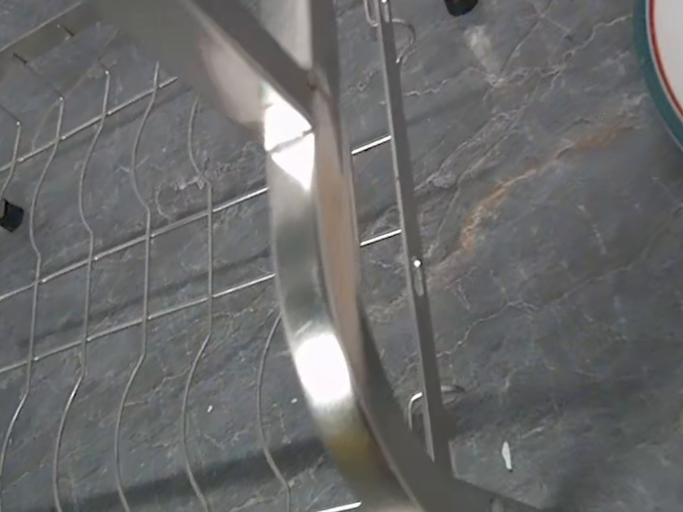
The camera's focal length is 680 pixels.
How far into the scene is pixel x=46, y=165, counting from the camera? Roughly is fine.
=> roughly 45 cm
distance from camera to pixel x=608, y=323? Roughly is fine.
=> roughly 23 cm
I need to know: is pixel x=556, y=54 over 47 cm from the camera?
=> no
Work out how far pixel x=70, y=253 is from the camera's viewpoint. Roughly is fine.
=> roughly 41 cm
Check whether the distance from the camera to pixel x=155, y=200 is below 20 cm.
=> no
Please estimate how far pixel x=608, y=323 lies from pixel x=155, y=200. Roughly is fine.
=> roughly 26 cm
